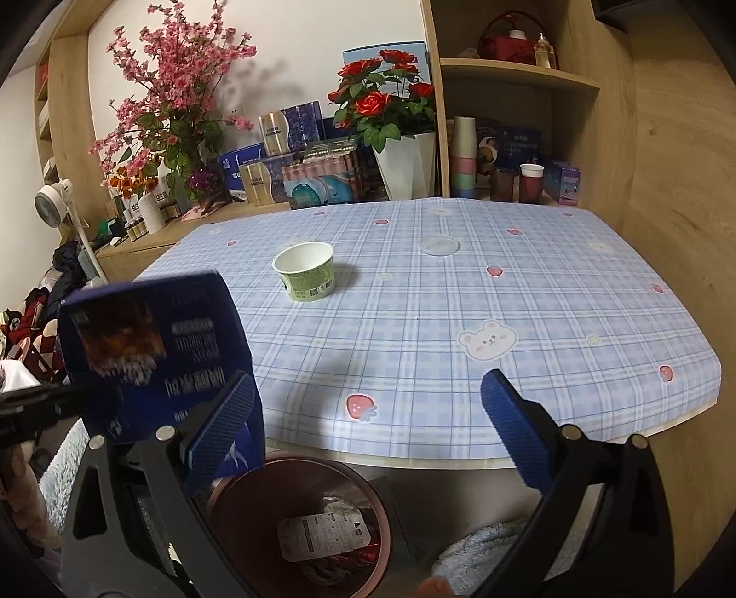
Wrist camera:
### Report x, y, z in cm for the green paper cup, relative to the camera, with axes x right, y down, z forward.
-7.7, -2.9, 34.7

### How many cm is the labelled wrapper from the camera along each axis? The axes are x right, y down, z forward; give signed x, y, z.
-8.4, 44.1, 37.3

